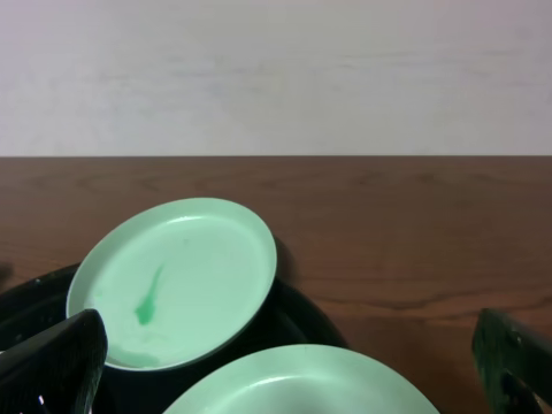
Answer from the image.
The segment joining the surface at (360, 253) and the surface at (179, 251) has a length of 179 millimeters.
distance from the surface at (445, 388) to the back plate at (174, 282) is roughly 231 millimeters
The camera's distance to the back plate at (174, 282) comes out to 337 millimeters.
The depth at the surface at (526, 332) is 77 millimeters.
Out of the surface at (445, 388) and the surface at (122, 63), closest to the camera is the surface at (445, 388).
The camera sees the surface at (360, 253) at a depth of 378 millimeters.
The depth at the surface at (12, 90) is 657 millimeters.
